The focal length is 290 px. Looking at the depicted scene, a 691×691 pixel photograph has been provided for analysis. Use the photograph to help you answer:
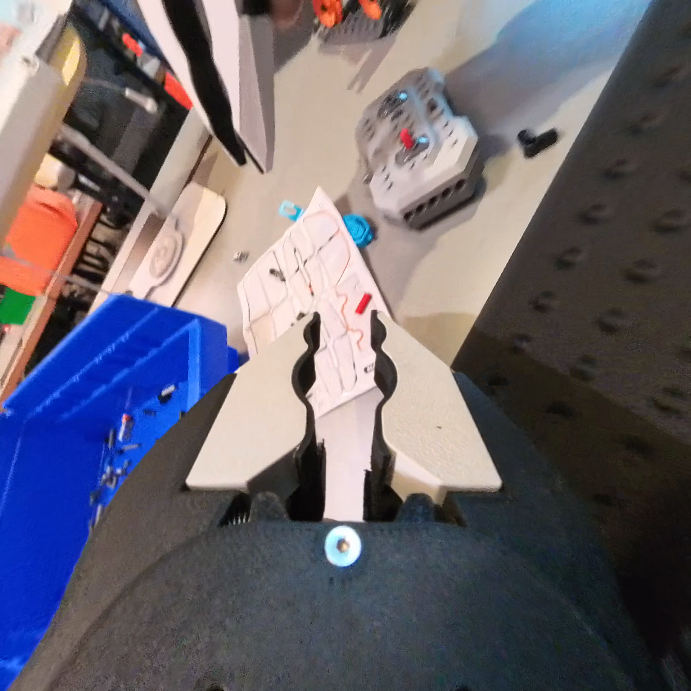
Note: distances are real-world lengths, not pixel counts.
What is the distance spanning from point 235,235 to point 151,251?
8.72 inches

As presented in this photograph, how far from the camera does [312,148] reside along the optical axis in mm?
294

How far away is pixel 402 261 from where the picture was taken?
0.650 ft

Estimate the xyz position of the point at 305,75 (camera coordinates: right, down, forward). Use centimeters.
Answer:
(-4.7, -31.8, 34.2)

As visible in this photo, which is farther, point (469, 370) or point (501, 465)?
point (469, 370)

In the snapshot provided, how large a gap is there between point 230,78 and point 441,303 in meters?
0.151

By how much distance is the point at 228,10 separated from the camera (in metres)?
0.110

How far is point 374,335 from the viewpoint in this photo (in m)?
0.130

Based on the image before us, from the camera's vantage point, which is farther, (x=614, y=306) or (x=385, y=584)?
(x=614, y=306)

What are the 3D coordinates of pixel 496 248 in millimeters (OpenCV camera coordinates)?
(86, -55, 165)

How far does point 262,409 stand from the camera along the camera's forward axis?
3.17 inches

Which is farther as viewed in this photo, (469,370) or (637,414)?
(469,370)

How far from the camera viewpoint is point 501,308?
13.7 cm

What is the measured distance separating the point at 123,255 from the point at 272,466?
658 mm

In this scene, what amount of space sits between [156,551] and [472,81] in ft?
0.977

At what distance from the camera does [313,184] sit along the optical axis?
0.911 feet

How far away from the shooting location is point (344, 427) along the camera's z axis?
0.188 meters
